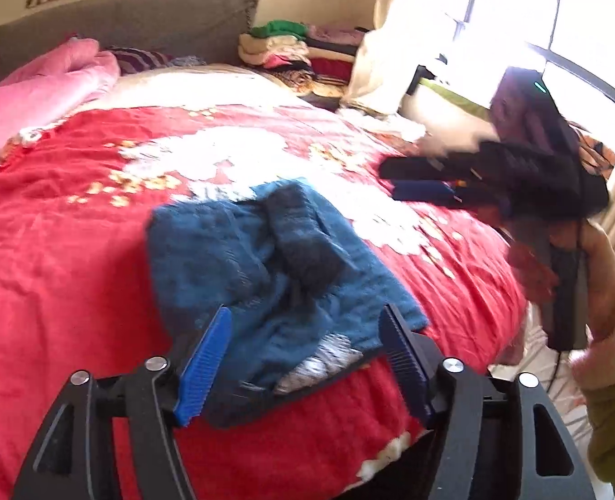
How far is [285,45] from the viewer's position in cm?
143.7

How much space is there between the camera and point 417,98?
1699 millimetres

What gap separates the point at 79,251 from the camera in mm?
205

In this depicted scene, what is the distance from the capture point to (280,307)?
0.571ft

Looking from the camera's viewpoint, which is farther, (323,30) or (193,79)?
(323,30)

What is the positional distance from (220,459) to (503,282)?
1.298ft

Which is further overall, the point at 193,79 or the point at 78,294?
the point at 193,79

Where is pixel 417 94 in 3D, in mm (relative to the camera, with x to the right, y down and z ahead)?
(807, -1126, 1696)

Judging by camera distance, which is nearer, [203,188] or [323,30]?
[203,188]

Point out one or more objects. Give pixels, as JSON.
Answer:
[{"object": "red flowered blanket", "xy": [55, 270]}]

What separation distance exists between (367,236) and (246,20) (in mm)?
2159

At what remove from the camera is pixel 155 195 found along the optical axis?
0.961ft

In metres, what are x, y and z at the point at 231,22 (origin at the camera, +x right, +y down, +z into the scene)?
(-0.553, -1.669, 1.496)

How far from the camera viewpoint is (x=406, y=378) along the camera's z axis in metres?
0.083

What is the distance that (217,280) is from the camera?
0.171 m

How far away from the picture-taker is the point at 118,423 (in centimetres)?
12.2

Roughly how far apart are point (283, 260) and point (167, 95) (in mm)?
860

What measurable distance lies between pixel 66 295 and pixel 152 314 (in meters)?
0.088
